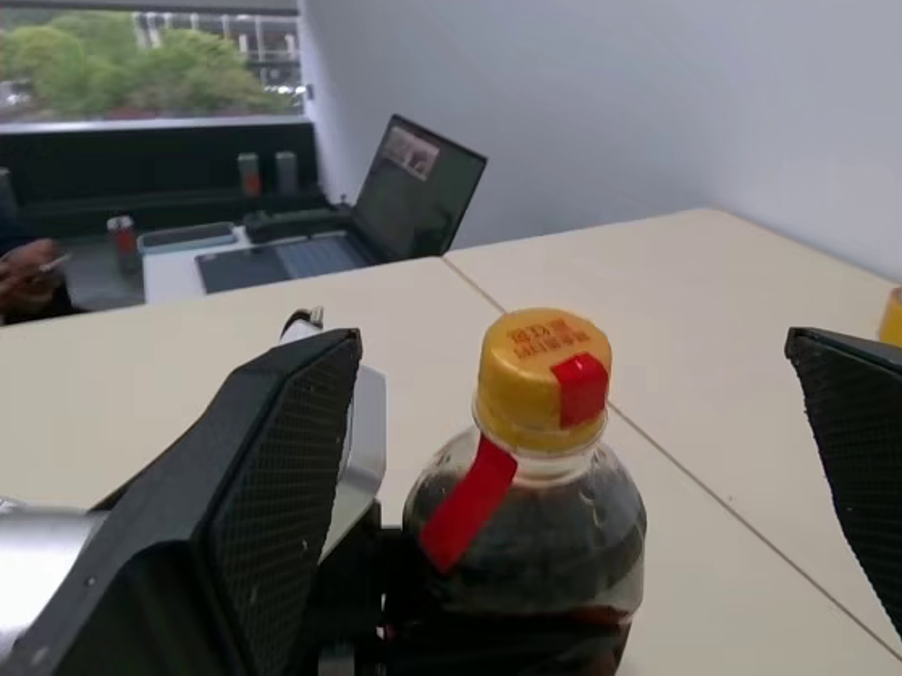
the yellow-orange cap physical width - 3cm
depth at the yellow-orange cap - 14cm
the laptop or the bottle at (569, 515) in front - The bottle
